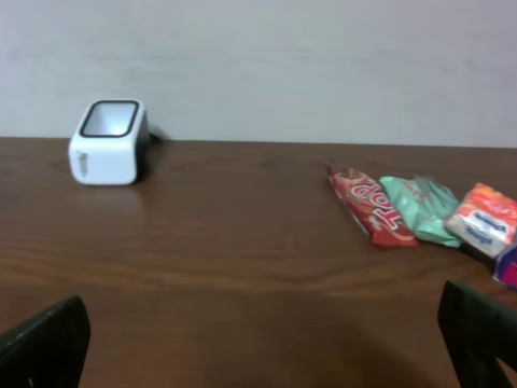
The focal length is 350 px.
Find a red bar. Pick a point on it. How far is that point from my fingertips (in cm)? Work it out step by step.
Where the fingertips would meet: at (253, 321), depth ≈ 9.5 cm
Red bar: at (371, 205), depth ≈ 40.6 cm
Ahead = object depth - fingertip depth = 40.6 - 9.5 = 31.1 cm
Right of the fingertips ≈ 13.6 cm
Down from the fingertips ≈ -2.0 cm
Straight-line distance = sqrt(ahead^2 + right^2 + down^2) = sqrt(31.1^2 + 13.6^2 + (-2.0)^2) = 34.0 cm
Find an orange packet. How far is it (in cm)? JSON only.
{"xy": [487, 219], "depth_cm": 33.2}
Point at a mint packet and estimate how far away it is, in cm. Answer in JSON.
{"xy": [424, 207], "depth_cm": 39.1}
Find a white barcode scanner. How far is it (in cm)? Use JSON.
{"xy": [109, 142], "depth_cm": 45.7}
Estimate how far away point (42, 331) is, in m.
0.08
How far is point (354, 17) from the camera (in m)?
0.52
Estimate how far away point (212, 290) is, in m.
0.32
